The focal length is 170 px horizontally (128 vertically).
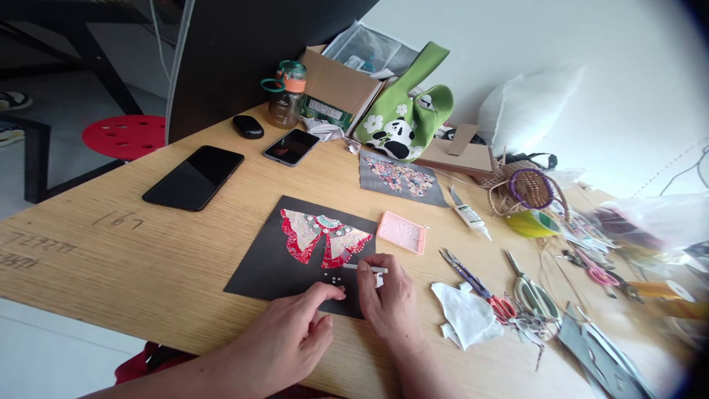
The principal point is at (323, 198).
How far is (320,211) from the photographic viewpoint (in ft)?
1.068

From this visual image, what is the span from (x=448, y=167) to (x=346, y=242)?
0.435 meters

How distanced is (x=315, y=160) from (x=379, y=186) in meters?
0.178

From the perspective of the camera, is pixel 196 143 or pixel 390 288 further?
pixel 196 143

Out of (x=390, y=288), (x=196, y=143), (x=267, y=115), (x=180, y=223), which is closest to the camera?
(x=390, y=288)

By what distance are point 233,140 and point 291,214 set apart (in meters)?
0.246

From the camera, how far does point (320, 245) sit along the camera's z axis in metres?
0.287

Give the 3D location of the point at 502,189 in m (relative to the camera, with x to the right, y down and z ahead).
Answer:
(0.611, -0.041, 0.593)

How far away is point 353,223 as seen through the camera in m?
0.332

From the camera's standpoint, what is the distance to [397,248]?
1.076 feet

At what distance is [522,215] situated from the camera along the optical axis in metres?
0.492

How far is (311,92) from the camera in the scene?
405mm

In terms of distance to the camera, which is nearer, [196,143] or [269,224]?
[269,224]

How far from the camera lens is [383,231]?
13.48 inches

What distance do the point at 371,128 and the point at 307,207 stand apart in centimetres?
34.3

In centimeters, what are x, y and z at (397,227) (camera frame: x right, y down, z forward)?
(15.3, 8.0, 35.9)

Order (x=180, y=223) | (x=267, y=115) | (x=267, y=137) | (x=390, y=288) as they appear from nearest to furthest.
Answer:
1. (x=390, y=288)
2. (x=180, y=223)
3. (x=267, y=137)
4. (x=267, y=115)

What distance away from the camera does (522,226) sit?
1.625 ft

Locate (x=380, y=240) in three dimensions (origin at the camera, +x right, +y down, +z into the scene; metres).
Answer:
(0.108, 0.105, 0.329)

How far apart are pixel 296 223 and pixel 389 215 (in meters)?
0.201

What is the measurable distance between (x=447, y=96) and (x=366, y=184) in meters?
0.403

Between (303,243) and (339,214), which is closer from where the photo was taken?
(303,243)

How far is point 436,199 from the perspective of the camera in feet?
1.539
